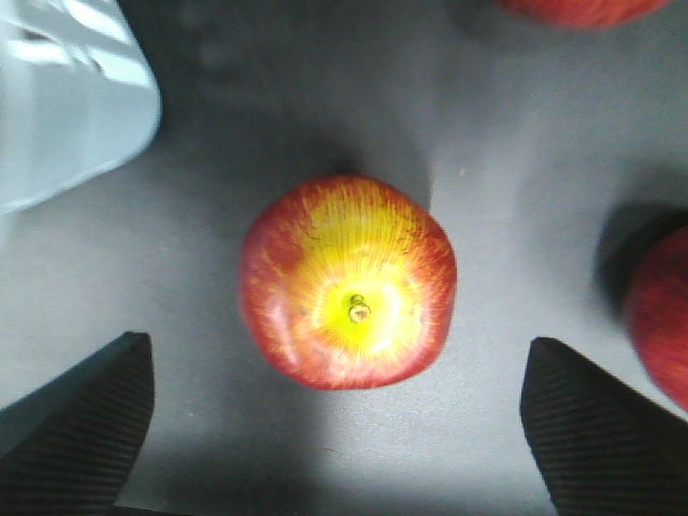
by how far is the bright red apple at pixel x=607, y=18 above or below the gripper axis in the wrist cam image
(Unit: metres) Roughly is fine. Answer in a sentence. To line the gripper up with the bright red apple at pixel x=607, y=18 in its own frame, it must move 0.08 m up.
Where does the bright red apple at pixel x=607, y=18 sit, left or right, with respect to the gripper? Answer in a sentence. From the hand's current position, the bright red apple at pixel x=607, y=18 is to the right.
How far past the fingertips, in the pointing direction, is the bright red apple at pixel x=607, y=18? (Unit: metres) Roughly is fine. Answer in a sentence. The fingertips would draw even with the bright red apple at pixel x=607, y=18 after a forward move of 0.06 m.
